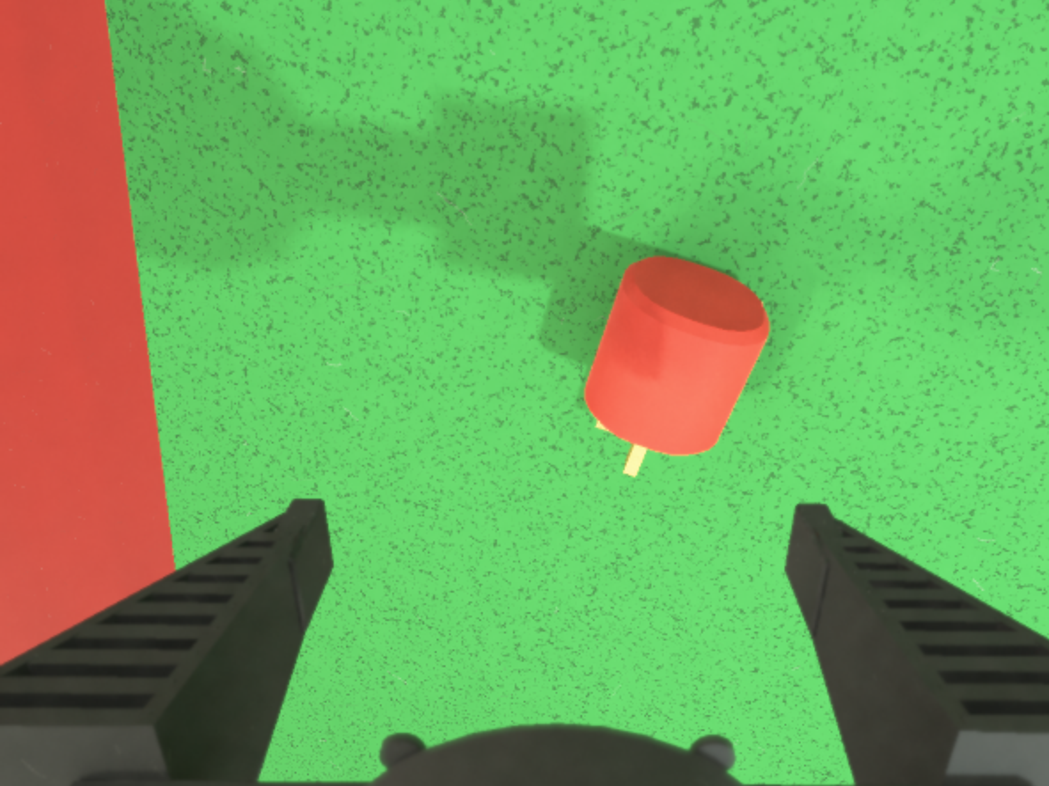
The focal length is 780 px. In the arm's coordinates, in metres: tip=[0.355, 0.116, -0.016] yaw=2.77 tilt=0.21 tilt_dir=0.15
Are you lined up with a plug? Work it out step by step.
Plug: pixel (673, 357)
Where the gripper would land: (610, 356)
Gap right in the image ≈ 0.018 m
Gap up in the image ≈ 0.006 m
Image right, in the arm's axes = (cos(yaw), sin(yaw)) = (cos(2.77), sin(2.77)) = (-0.932, 0.363)
Image up, in the arm's axes = (-sin(yaw), cos(yaw)) = (-0.363, -0.932)
Move = gap right · image right + gap up · image up = 0.018 · (-0.932, 0.363) + 0.006 · (-0.363, -0.932) = (-0.019, 0.001) m
New position = tip + move = (0.355, 0.116) + (-0.019, 0.001) = (0.336, 0.117) m
Length of the move = √((-0.019)² + 0.001²) = 0.019 m
Lined up (within 0.02 m)? 0.019 < 0.02, so yes
